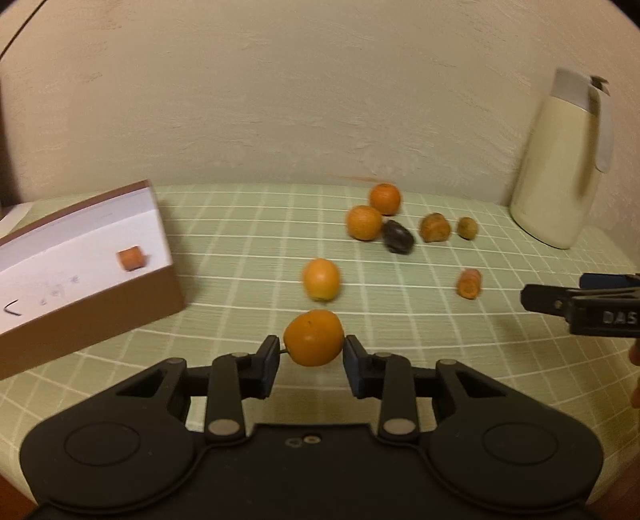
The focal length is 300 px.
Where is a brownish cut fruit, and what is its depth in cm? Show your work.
Location: (435, 227)
Edge pixels: (433, 212), (435, 242)
Size in the image = sqrt((435 - 433)^2 + (242 - 212)^2) = 30 px
True size: about 3.3 cm
Depth = focal length * true size / size in the image = 300 * 3.3 / 30 = 33.0 cm
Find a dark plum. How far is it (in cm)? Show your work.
Location: (397, 237)
Edge pixels: (380, 230), (414, 247)
Size in the image = sqrt((414 - 380)^2 + (247 - 230)^2) = 38 px
True size: about 3.9 cm
Depth = focal length * true size / size in the image = 300 * 3.9 / 38 = 30.8 cm
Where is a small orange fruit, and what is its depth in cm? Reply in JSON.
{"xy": [314, 338], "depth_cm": 14.3}
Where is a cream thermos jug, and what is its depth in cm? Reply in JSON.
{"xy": [560, 168], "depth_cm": 28.4}
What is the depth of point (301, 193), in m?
0.396
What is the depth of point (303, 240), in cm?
31.4
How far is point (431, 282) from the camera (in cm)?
27.2
